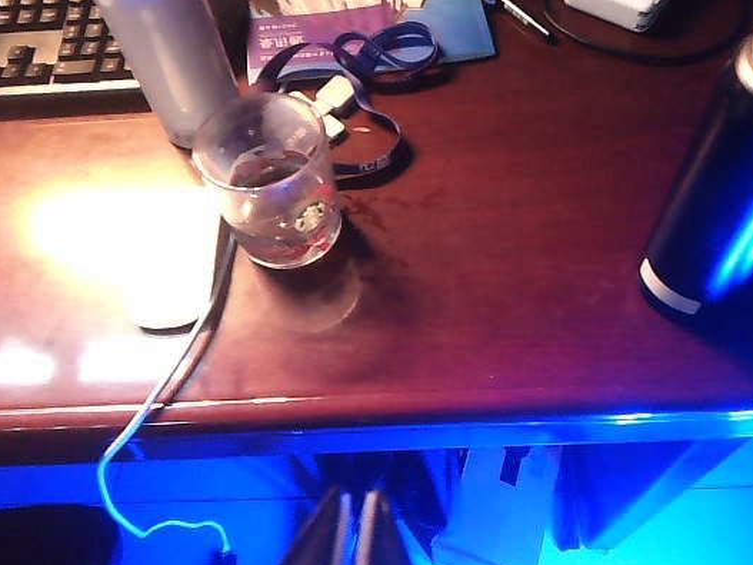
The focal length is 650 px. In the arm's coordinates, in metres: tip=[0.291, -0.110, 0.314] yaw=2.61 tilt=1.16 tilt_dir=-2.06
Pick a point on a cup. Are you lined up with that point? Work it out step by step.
Cup: pixel (269, 180)
Spot straight below the gripper: below the picture
Error right in the picture ≈ -0.104 m
Error up in the picture ≈ 0.244 m
Picture right, in the arm's axes = (cos(yaw), sin(yaw)) = (cos(2.61), sin(2.61)) = (-0.862, 0.507)
Picture up, in the arm's axes = (-sin(yaw), cos(yaw)) = (-0.507, -0.862)
Move = error right × picture right + error up × picture up = -0.104 × (-0.862, 0.507) + 0.244 × (-0.507, -0.862) = (-0.034, -0.263) m
Target = tip + move = (0.291, -0.110) + (-0.034, -0.263) = (0.257, -0.373) m
Length of the move = √((-0.034)² + (-0.263)²) = 0.265 m
Lined up (within 0.02 m)? 0.265 ≥ 0.02, so no
